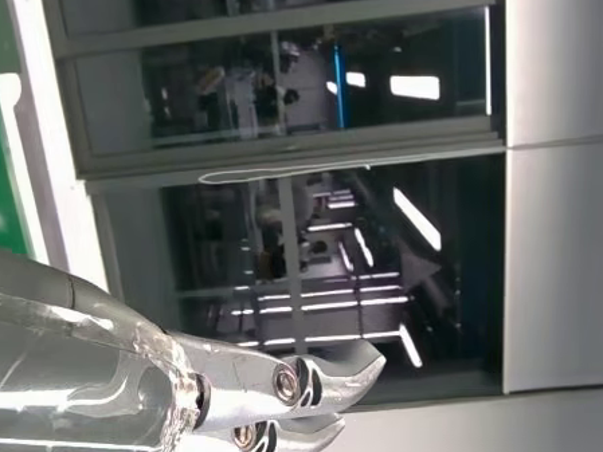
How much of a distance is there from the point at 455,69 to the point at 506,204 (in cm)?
70.8

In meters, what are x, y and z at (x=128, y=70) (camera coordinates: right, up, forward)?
(-0.872, 0.783, 2.844)

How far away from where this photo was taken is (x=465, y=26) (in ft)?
9.361

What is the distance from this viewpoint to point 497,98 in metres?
2.866

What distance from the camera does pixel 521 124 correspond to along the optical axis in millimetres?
2872

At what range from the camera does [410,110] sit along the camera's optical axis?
296.3cm

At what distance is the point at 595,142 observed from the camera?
2.906 meters

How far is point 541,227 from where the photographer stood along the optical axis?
3.005 m

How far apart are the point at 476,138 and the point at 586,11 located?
0.714 m

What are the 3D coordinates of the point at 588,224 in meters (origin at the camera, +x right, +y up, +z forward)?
(1.401, 0.004, 3.007)

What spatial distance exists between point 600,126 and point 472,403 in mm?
1551

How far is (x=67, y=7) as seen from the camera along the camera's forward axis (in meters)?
2.703

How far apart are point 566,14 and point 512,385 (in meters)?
1.875

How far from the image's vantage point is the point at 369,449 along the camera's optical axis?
10.839 ft

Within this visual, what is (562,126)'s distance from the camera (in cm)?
288.2

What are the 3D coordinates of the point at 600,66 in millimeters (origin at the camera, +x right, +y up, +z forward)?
(1358, 730, 2813)
